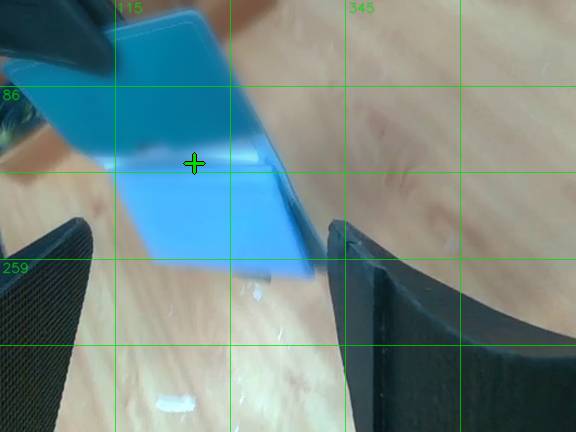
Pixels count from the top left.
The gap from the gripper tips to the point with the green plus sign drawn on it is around 8.5 cm.
